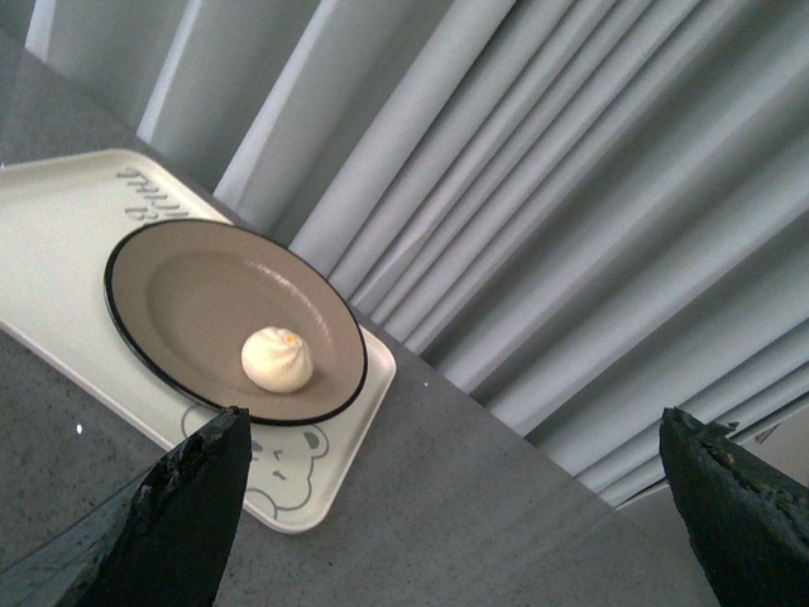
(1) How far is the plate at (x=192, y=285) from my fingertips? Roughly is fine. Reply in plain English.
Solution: 15 inches from the fingertips.
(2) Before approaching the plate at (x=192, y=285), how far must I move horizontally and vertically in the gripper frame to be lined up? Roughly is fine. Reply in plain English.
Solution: Go 7 inches left and 5 inches down.
